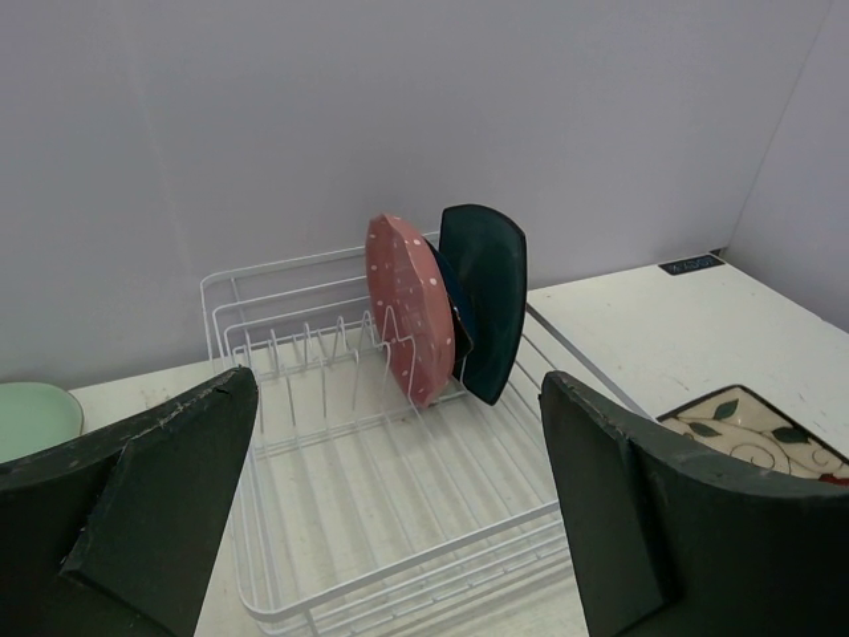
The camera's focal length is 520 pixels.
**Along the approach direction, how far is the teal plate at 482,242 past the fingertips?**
approx. 30.0 centimeters

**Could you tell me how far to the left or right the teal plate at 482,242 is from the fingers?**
6.9 centimeters to the right

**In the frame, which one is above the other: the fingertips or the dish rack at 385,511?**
the fingertips

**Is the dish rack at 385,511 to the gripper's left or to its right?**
left

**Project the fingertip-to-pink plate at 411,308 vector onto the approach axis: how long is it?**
approx. 23.3 centimeters

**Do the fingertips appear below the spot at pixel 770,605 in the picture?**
no

